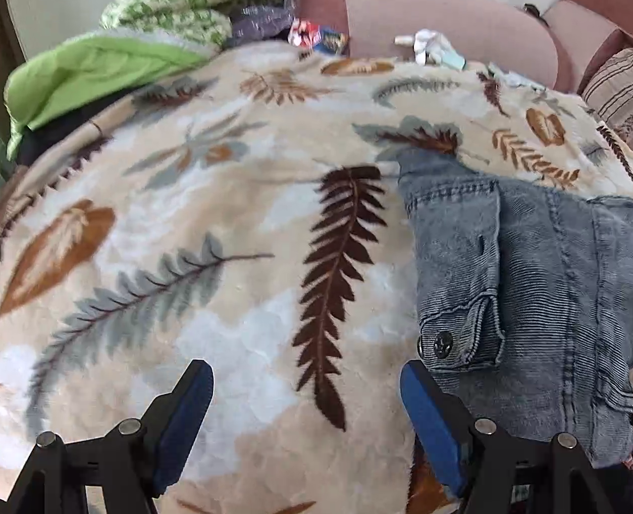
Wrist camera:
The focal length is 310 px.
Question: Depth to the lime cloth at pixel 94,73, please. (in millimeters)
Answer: 339 mm

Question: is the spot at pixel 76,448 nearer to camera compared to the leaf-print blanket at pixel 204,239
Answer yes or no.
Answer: Yes

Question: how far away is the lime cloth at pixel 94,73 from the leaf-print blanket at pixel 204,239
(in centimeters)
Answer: 41.2 cm

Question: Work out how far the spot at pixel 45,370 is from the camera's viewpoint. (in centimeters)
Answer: 15.8 cm

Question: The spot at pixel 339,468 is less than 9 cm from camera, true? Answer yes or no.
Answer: No

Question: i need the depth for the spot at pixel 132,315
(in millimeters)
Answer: 191 mm

